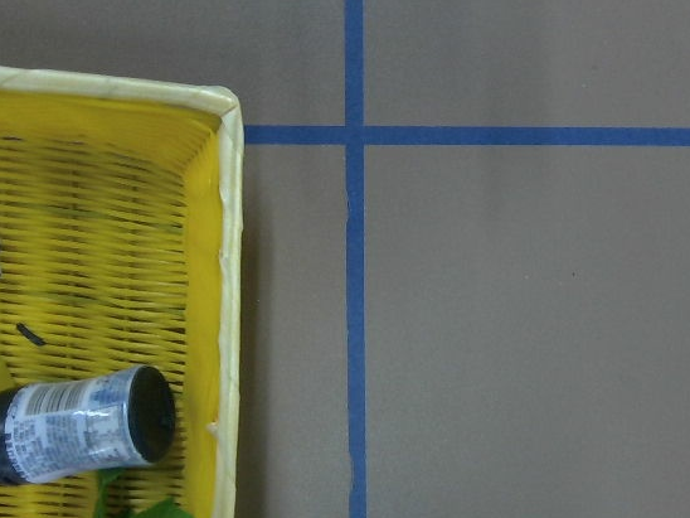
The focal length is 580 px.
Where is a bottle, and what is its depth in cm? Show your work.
Position in the image: (87, 425)
Opposite edges: (76, 381), (90, 470)
Span in pixels = sqrt((90 - 76)^2 + (470 - 381)^2) = 90 px
Real span: about 4.3 cm
Distance = focal length * real span / span in pixels = 580 * 4.3 / 90 = 27.7 cm
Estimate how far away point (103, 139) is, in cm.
28.0
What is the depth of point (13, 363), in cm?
31.0
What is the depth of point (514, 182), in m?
0.33
